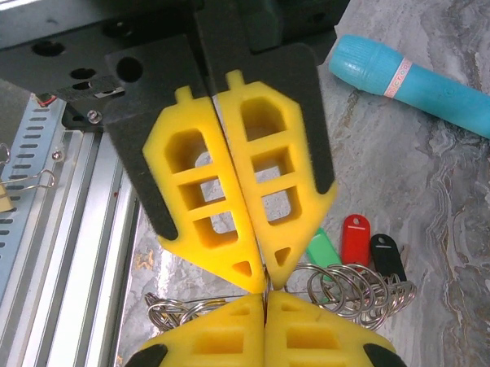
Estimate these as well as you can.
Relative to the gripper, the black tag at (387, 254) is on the right.
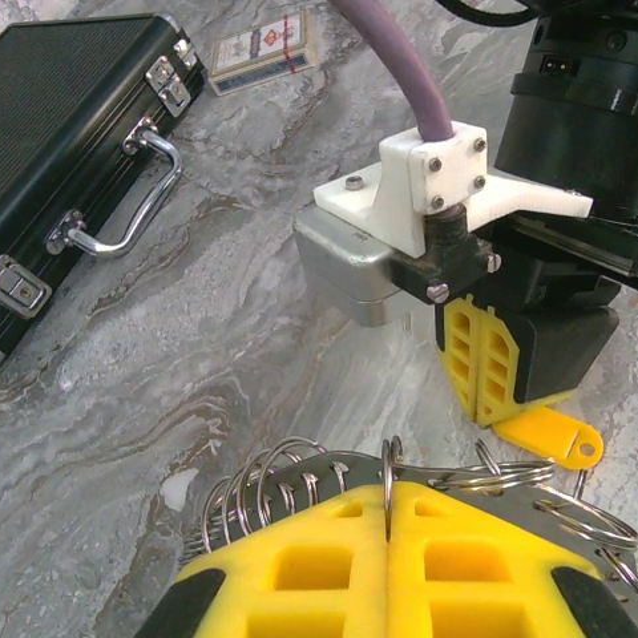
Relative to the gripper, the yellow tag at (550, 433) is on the right.
